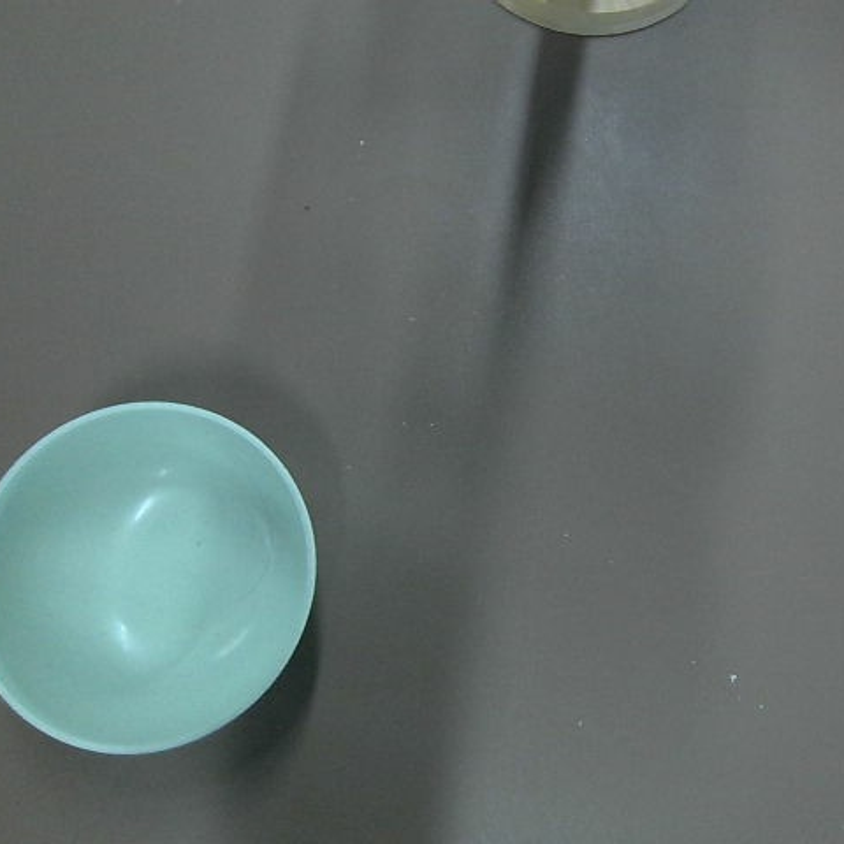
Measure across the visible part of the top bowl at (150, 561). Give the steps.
Real size ≈ 13.5 cm
Edge pixels: (147, 403), (147, 751)
Size in pixels = 751 - 403 = 348 px
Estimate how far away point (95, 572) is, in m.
0.359
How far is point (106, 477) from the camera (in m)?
0.353
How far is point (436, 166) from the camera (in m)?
0.413
